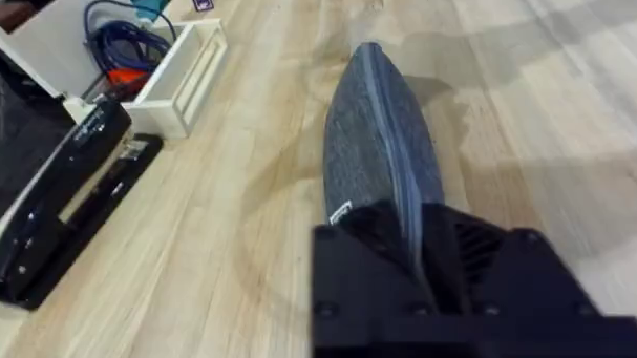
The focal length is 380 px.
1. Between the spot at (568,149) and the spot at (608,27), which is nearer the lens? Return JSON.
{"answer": "spot at (568,149)"}
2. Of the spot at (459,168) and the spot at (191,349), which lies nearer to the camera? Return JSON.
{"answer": "spot at (191,349)"}
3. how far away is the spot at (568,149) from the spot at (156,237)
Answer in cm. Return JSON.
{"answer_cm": 34.2}
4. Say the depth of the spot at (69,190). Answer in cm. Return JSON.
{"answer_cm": 29.9}
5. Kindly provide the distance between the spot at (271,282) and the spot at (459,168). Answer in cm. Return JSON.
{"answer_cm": 17.6}
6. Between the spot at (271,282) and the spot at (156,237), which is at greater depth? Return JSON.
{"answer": "spot at (156,237)"}
